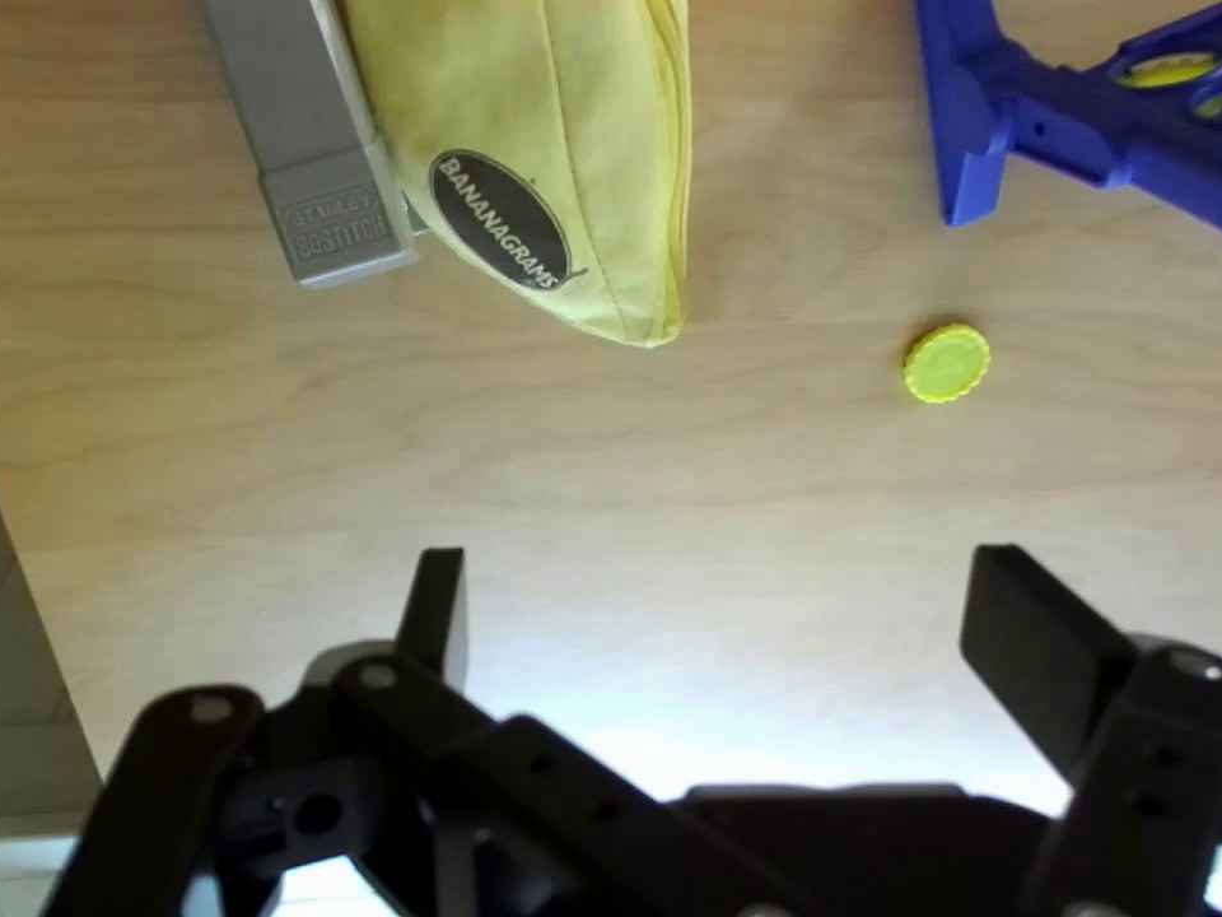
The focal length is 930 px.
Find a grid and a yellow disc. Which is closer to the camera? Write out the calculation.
Grid: at (1166, 145), depth: about 21.5 cm
Yellow disc: at (946, 363), depth: about 35.6 cm
Comparison: 21.5 < 35.6
Answer: grid
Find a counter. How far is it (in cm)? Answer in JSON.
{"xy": [681, 473], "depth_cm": 37.4}
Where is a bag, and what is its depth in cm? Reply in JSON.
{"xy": [541, 129], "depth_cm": 24.5}
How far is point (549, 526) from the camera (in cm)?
38.1
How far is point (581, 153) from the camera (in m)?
0.250
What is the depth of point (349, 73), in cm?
23.4
